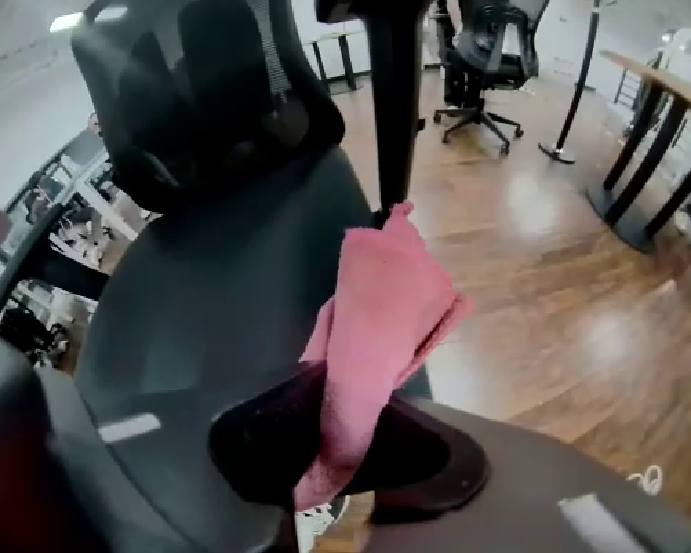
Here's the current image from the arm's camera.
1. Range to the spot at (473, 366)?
520 millimetres
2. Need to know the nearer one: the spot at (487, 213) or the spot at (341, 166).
The spot at (341, 166)
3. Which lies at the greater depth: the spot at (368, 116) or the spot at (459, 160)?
The spot at (368, 116)
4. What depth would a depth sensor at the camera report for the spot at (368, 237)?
93 millimetres
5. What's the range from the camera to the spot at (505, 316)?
560 millimetres
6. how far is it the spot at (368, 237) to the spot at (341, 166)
207 millimetres
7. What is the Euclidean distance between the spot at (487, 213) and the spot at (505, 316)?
464 millimetres
